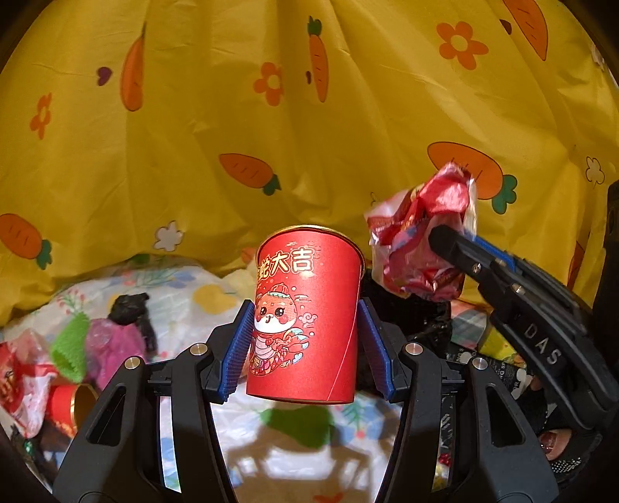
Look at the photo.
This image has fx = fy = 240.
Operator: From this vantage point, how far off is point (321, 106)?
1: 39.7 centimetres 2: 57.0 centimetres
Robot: 1
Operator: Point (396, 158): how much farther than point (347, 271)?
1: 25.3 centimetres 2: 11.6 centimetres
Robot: 1
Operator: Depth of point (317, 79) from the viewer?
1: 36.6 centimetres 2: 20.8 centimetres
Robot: 1
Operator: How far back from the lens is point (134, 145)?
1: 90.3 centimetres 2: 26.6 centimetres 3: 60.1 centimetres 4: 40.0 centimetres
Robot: 2
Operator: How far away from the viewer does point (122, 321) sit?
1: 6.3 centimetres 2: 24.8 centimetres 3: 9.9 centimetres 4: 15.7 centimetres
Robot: 2
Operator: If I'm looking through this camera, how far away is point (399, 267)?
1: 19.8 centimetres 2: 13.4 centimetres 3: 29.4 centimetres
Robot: 2
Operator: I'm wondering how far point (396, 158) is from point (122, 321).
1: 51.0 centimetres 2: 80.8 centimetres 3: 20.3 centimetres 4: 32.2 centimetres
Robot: 1
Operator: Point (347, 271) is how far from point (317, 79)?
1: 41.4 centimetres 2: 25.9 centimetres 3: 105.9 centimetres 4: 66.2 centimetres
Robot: 1
